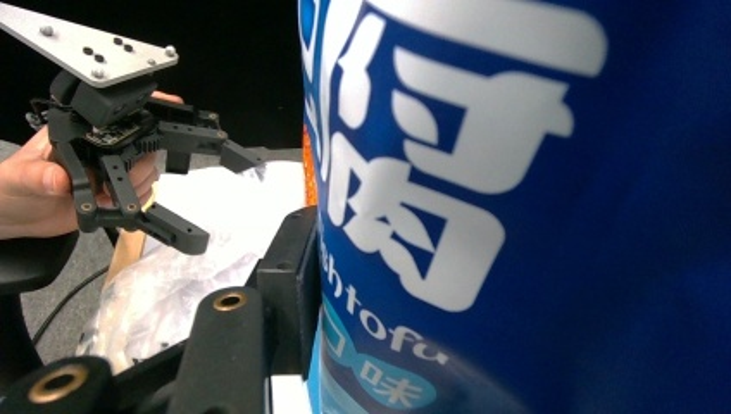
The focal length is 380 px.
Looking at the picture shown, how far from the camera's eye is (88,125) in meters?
0.241

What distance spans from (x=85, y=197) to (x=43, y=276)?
0.494 feet

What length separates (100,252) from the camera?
3.533 ft

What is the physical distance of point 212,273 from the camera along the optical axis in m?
0.309

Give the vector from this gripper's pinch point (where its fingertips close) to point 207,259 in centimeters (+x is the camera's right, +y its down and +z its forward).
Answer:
(-13.9, 3.5, 19.9)

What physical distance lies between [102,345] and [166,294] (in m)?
0.055

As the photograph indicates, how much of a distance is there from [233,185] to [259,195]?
29 mm

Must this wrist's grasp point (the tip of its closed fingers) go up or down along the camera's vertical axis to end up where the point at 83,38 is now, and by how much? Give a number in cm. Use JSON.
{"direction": "up", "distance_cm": 11.0}

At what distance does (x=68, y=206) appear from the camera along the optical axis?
0.288 m

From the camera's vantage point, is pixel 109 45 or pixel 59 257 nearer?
pixel 109 45

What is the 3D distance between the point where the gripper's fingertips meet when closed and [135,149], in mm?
234

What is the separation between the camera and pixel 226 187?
35.8 cm

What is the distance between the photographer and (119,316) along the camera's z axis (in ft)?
0.882

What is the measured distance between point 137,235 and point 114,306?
11.1 cm

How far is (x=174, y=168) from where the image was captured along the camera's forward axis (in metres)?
0.299

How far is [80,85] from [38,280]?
0.639 ft

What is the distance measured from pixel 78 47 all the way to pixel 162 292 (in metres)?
0.179

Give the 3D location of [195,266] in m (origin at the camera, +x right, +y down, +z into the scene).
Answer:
(-0.138, 0.048, 0.305)

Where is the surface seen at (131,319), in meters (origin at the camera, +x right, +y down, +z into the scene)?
(-0.175, 0.084, 0.280)

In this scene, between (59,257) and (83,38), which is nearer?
(83,38)

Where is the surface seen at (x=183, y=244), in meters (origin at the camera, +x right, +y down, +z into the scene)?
(-0.113, 0.022, 0.233)

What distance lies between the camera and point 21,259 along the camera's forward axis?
1.039 feet

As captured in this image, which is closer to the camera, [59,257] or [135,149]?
[135,149]

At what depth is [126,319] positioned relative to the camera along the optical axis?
275mm
